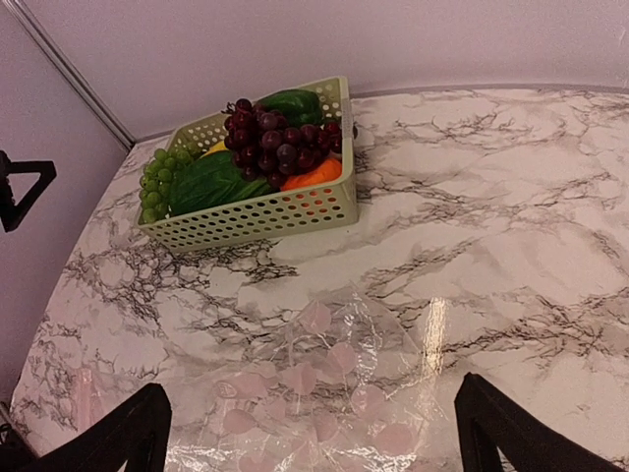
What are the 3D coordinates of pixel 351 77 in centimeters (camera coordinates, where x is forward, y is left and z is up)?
(53.5, -7.6, 26.7)

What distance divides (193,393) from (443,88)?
1.799ft

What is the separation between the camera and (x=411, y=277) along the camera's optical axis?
12.95 inches

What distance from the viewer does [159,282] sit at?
45.4cm

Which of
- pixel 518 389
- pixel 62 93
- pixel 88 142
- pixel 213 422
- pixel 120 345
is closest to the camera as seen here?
pixel 518 389

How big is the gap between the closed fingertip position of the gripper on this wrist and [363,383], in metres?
0.22

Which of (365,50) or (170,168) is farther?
(365,50)

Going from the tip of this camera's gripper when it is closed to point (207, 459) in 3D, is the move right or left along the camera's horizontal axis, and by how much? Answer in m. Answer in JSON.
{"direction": "left", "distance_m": 0.105}

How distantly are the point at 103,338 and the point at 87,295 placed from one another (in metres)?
0.12

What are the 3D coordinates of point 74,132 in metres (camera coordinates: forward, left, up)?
(0.681, 0.580, 0.252)

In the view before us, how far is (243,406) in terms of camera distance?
31.3 centimetres

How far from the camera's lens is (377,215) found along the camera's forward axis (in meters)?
0.39

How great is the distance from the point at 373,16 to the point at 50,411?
812 mm

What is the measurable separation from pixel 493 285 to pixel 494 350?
0.211 feet

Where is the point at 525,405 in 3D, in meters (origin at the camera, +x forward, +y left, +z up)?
(0.221, -0.186, -0.146)

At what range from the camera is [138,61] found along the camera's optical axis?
23.29 inches

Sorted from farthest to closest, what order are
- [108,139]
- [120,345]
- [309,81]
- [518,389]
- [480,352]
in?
[108,139] → [309,81] → [120,345] → [480,352] → [518,389]

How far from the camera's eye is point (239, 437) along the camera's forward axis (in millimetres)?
294

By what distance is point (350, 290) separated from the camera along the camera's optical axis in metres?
0.34

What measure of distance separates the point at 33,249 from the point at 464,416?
0.83 metres

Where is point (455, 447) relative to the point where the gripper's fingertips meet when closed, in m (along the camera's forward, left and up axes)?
(0.131, -0.122, -0.128)

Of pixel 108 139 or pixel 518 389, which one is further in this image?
pixel 108 139

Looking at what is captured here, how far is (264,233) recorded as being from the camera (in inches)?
16.22

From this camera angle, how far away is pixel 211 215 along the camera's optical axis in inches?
14.97

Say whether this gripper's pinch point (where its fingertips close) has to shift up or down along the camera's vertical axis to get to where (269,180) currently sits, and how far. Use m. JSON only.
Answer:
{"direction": "up", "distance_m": 0.109}

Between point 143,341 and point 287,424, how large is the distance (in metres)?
0.23

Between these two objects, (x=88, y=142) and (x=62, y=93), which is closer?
(x=62, y=93)
